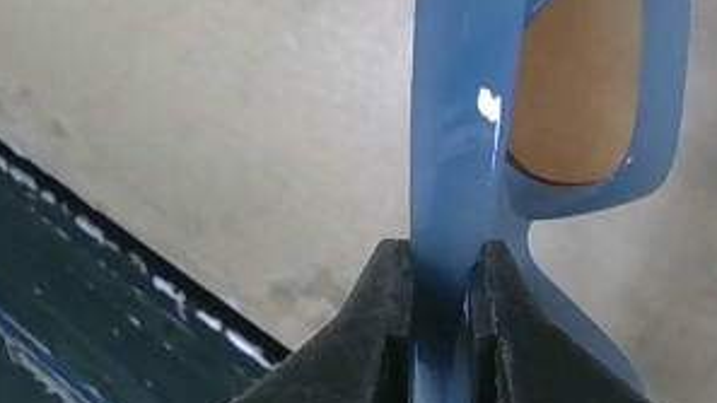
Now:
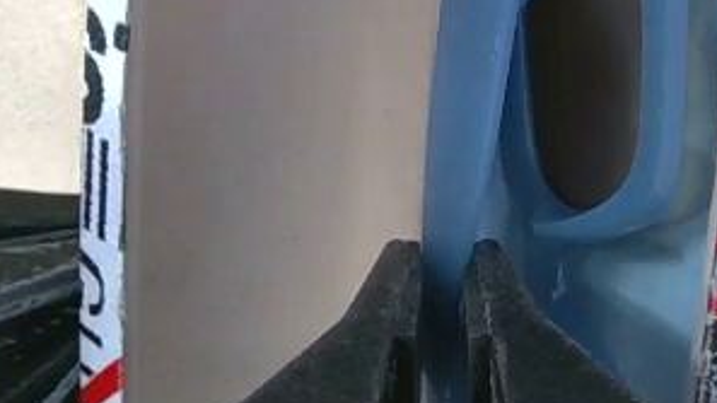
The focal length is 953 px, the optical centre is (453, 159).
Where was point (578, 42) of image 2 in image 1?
moved
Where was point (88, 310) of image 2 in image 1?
moved
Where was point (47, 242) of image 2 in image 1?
moved
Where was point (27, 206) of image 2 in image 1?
moved
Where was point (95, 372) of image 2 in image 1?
out of view
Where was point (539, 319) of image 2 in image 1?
on the gripper
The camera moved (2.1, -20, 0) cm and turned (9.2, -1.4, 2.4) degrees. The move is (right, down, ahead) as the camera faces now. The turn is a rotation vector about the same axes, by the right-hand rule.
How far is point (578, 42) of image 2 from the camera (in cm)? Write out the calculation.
Match in image 1: it moved, so can't triangulate
Depth: about 14.1 cm
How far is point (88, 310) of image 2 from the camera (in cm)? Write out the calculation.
Match in image 1: it moved, so can't triangulate
Depth: about 12.0 cm
